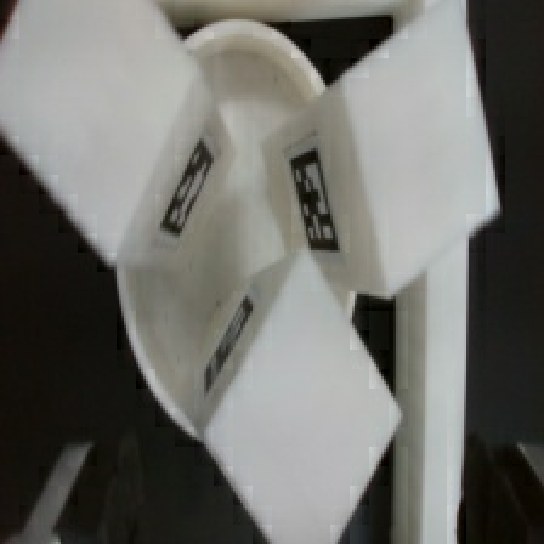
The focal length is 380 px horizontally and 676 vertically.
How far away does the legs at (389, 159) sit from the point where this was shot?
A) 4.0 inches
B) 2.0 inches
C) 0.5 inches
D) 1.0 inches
A) 4.0 inches

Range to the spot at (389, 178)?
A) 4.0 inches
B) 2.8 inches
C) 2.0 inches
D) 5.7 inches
A) 4.0 inches

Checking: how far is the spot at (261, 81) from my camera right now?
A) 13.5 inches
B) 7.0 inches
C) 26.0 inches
B) 7.0 inches

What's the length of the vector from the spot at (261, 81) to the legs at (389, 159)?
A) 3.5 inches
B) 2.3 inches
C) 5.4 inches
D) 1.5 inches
A) 3.5 inches

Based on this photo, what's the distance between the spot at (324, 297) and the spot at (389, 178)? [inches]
1.1 inches

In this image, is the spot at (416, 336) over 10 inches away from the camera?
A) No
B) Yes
A) No

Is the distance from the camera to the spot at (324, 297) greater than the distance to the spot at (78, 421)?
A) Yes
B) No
B) No

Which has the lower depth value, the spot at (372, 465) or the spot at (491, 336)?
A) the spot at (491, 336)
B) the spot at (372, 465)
B) the spot at (372, 465)

